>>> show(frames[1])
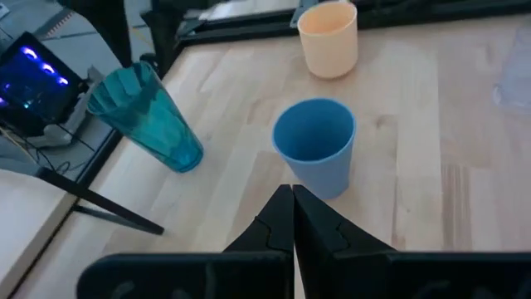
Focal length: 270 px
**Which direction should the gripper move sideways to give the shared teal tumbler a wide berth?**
right

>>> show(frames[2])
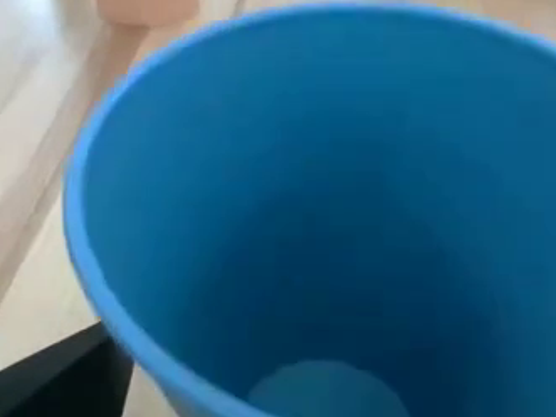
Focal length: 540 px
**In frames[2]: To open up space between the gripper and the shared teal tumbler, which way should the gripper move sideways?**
left

